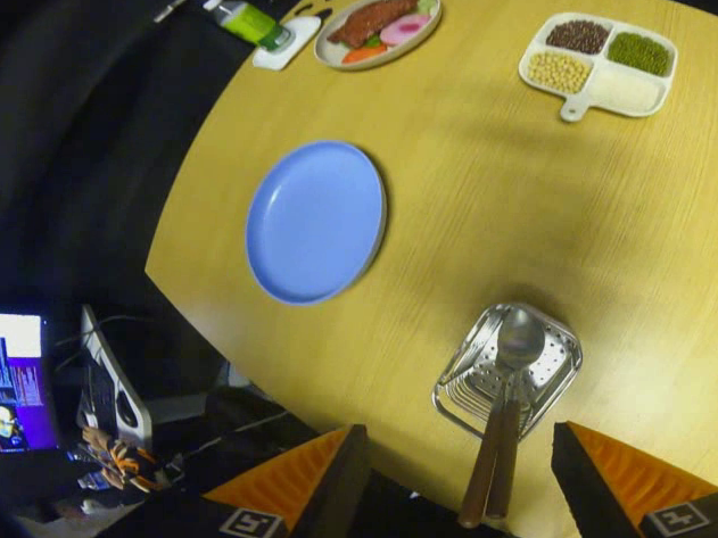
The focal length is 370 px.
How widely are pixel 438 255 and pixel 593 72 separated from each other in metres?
0.27

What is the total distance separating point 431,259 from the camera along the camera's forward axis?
355 mm

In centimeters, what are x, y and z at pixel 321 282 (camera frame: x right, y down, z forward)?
(-4.3, 1.7, 41.8)

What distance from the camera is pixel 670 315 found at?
0.23 m

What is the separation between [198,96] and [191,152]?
0.44m

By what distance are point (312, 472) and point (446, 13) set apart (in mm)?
587

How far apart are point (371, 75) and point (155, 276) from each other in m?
0.58

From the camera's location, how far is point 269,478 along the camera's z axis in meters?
0.10

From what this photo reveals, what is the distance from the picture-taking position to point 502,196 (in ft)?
1.07

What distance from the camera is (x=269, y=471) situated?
10.7 cm

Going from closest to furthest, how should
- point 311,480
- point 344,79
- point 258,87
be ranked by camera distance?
point 311,480, point 344,79, point 258,87

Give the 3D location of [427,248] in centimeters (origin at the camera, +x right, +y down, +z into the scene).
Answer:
(6.6, -2.3, 36.0)

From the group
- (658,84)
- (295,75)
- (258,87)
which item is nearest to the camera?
(658,84)

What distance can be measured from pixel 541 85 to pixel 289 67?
433 millimetres

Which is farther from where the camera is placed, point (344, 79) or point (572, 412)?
point (344, 79)

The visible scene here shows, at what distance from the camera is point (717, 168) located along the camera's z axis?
208 millimetres

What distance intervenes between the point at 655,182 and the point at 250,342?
517 millimetres

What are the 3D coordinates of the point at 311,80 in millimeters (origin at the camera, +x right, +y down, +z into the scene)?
(-95, -330, 509)

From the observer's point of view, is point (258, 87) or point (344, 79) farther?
point (258, 87)

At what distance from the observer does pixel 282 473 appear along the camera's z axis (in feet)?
0.35

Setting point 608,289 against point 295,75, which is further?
point 295,75

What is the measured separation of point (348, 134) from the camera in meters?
0.44

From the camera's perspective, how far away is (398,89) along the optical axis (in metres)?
0.41
